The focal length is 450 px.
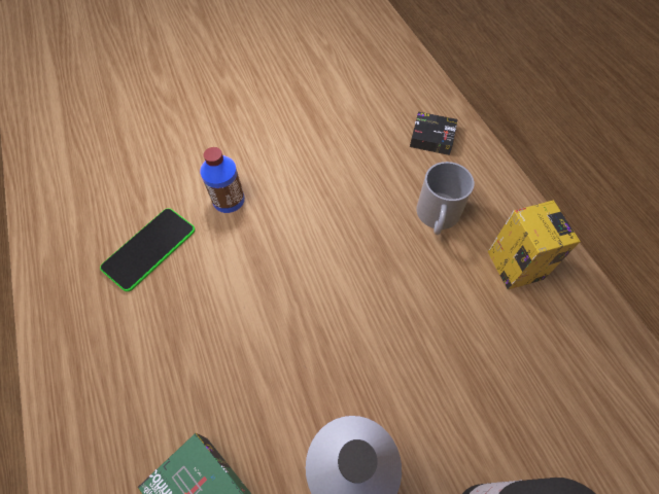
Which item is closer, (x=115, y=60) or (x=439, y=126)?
(x=439, y=126)

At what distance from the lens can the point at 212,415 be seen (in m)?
0.65

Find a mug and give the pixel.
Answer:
(446, 186)

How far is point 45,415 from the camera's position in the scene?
2.152 feet

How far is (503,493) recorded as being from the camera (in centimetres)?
45.5

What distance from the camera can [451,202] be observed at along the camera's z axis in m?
0.73

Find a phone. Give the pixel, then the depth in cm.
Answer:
[147,249], 78.0 cm

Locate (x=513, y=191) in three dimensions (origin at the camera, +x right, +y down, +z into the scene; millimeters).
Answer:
(345, -103, 843)

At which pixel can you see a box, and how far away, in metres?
(531, 244), 0.644 metres

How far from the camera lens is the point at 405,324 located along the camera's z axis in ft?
2.36

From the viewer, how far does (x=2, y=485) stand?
115.1cm

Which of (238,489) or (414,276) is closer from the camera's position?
(238,489)

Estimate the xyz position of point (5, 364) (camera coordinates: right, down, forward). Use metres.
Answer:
(-0.937, 0.341, 1.302)

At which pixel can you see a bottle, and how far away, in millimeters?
[353,459], 343 millimeters

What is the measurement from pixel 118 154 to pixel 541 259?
0.79 meters

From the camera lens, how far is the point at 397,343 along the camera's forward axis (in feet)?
2.31

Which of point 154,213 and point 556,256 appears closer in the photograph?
point 556,256

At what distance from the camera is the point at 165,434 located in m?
0.64

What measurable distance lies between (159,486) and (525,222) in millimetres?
604

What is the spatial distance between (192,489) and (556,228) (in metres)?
0.60

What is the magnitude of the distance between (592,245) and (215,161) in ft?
4.26
